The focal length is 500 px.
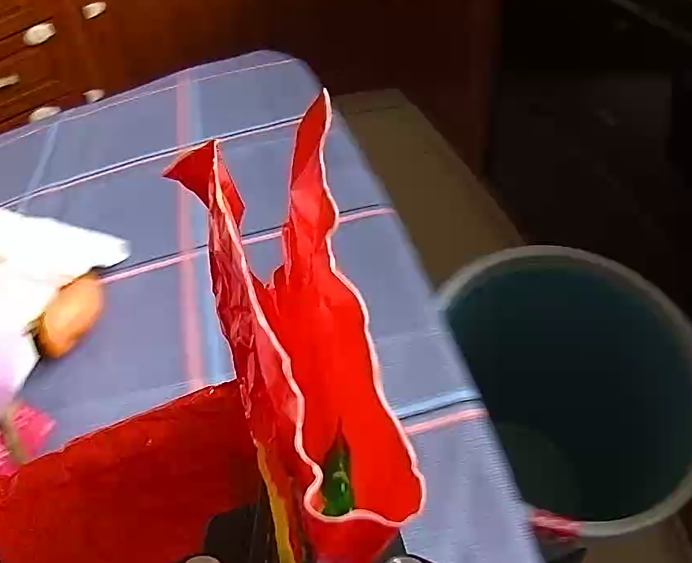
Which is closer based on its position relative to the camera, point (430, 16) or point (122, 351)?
point (122, 351)

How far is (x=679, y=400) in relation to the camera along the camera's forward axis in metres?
0.32

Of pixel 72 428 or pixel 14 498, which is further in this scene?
pixel 72 428

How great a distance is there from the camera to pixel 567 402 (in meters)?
0.46

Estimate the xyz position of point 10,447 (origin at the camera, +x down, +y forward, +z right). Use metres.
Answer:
(0.084, 0.214, -0.178)

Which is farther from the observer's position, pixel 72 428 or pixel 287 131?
pixel 287 131

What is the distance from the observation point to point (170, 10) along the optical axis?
1.02 m

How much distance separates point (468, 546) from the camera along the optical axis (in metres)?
0.19

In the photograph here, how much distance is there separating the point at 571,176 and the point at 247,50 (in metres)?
0.85

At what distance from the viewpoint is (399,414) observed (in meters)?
0.24

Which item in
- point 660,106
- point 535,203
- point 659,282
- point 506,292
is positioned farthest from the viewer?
point 535,203

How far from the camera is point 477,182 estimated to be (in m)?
1.04

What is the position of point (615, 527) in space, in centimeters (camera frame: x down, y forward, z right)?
(13.5, 23.6, 16.1)

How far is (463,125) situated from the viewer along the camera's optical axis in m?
1.01

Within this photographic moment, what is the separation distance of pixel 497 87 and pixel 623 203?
354 mm

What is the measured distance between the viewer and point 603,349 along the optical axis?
400 millimetres

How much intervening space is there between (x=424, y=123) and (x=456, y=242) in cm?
41.5

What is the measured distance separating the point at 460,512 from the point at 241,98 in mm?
441

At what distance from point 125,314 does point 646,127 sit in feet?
1.90

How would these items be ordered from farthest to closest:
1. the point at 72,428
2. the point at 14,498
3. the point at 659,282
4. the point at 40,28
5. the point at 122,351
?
the point at 40,28 > the point at 659,282 > the point at 122,351 > the point at 72,428 > the point at 14,498

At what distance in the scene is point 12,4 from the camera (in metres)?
0.86

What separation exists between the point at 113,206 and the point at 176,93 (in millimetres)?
210

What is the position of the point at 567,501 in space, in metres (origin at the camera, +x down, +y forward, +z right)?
(0.211, 0.436, 0.228)
